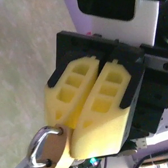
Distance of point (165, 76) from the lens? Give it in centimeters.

17.2 cm

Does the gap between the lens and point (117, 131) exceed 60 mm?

yes

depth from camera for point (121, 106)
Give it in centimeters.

12.8 cm

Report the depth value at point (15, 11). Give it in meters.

0.451 m

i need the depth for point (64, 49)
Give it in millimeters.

187 mm

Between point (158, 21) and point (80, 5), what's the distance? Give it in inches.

4.1 in

